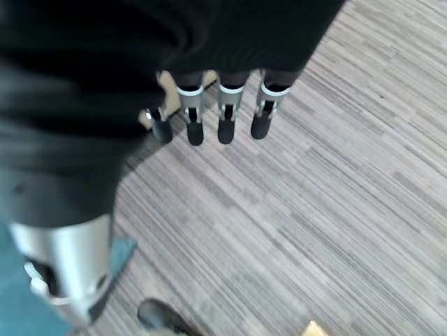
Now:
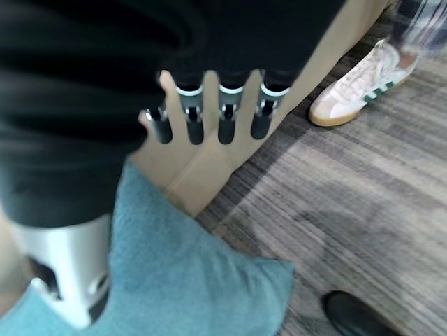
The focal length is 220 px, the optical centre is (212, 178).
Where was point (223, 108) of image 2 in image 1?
on the gripper
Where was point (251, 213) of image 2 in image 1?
hidden
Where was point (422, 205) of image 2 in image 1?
[228, 201]
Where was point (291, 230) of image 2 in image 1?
[140, 216]
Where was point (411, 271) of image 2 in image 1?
[210, 245]
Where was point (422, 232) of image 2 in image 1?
[223, 219]
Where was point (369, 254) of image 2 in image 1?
[188, 234]
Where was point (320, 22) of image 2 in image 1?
on the gripper
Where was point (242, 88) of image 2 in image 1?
on the gripper
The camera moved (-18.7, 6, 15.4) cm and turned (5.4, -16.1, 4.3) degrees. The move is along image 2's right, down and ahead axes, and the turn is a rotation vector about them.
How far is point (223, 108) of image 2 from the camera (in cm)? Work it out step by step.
In image 1: it moves with the camera, so can't triangulate
Depth ≈ 16.0 cm
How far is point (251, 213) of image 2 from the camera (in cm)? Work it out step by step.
In image 1: hidden, so can't triangulate
Depth ≈ 52.6 cm
